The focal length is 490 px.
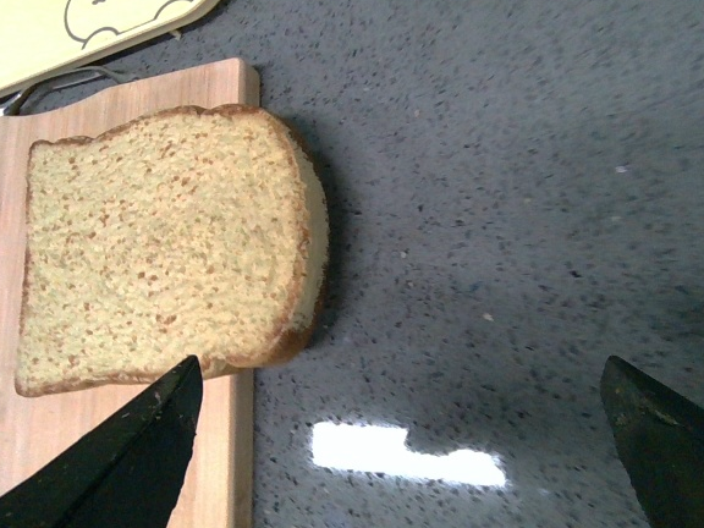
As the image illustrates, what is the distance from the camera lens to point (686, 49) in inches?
6.22

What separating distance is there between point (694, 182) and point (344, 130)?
0.408ft

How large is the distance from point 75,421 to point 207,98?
150 millimetres

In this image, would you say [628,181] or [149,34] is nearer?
[628,181]

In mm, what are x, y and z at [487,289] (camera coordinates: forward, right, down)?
(168, 46, 9)

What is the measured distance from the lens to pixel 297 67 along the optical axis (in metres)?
0.21

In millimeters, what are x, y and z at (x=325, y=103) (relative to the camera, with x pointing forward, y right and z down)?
(205, -11, -68)

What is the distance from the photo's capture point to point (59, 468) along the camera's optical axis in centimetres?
6.9

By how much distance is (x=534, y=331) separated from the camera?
160 millimetres

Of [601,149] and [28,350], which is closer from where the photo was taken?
[601,149]

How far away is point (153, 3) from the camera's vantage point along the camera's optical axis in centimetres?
24.9

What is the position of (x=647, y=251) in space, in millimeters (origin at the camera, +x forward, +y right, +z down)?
(152, 93, -4)

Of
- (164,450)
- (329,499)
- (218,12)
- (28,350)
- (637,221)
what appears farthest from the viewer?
(218,12)

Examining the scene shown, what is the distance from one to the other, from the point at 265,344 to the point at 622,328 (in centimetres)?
11.4

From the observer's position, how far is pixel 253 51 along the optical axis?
0.22m

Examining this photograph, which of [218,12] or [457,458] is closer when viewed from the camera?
[457,458]

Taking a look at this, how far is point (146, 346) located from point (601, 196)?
0.558 feet

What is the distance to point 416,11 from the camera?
0.646ft

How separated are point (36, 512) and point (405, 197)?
0.15 metres

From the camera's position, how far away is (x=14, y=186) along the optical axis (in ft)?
0.82

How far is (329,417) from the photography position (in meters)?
0.18

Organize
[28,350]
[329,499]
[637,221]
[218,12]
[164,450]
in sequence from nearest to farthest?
[164,450], [637,221], [329,499], [28,350], [218,12]

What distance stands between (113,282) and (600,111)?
191 mm
